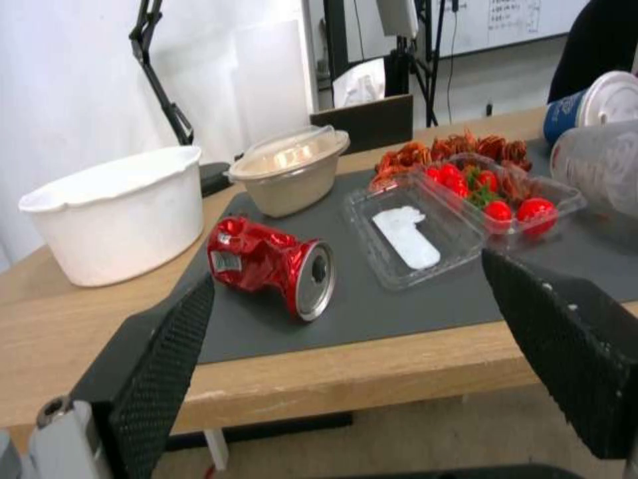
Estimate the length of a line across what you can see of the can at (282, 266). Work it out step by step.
Physical size ~ 13.1 cm
Edge pixels: (210, 233), (333, 290)
Size in the image = sqrt((333 - 210)**2 + (290 - 233)**2) = 136 px
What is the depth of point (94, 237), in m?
0.371
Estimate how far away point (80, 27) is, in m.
0.742
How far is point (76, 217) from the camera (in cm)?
35.6
